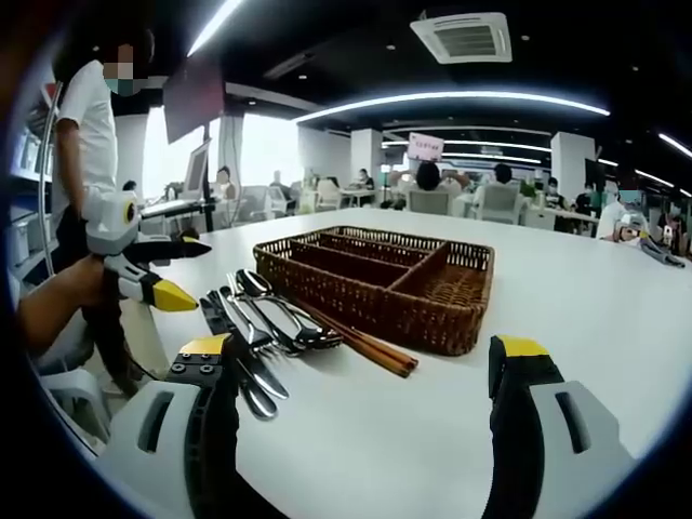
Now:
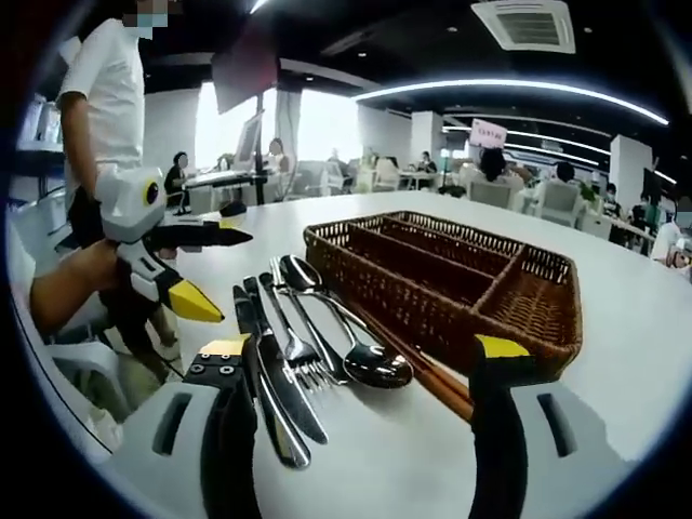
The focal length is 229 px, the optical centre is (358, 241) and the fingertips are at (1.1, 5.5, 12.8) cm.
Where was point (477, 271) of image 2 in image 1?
[398, 265]
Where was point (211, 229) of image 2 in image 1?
[178, 244]
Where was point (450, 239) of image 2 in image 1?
[378, 244]
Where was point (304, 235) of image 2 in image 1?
[253, 252]
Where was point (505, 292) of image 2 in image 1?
[428, 281]
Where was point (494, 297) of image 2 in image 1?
[411, 282]
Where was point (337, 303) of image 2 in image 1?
[286, 302]
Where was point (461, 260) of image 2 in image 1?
[388, 260]
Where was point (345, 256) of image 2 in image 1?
[289, 265]
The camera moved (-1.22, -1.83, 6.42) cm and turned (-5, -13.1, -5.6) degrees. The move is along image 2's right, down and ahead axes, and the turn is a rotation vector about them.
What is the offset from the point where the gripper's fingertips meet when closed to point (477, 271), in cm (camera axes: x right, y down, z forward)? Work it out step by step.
Match in image 1: (398, 265)
Lens distortion: too large to triangulate
Depth ≈ 22.2 cm
Right of the camera ≈ 12.8 cm
Down from the camera ≈ 3.3 cm
Offset = (right, down, depth) - fingertips = (12.8, 3.3, 22.2) - (1.1, 5.5, 12.8) = (11.7, -2.2, 9.4) cm
Between the fingers? no
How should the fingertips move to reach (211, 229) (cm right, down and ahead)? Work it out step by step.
Match in image 1: (178, 244)
Lens distortion: too large to triangulate
Depth ≈ 19.7 cm
Right of the camera ≈ -14.9 cm
Down from the camera ≈ -1.1 cm
Offset = (right, down, depth) - fingertips = (-14.9, -1.1, 19.7) - (1.1, 5.5, 12.8) = (-16.0, -6.6, 6.9) cm
Between the fingers? no
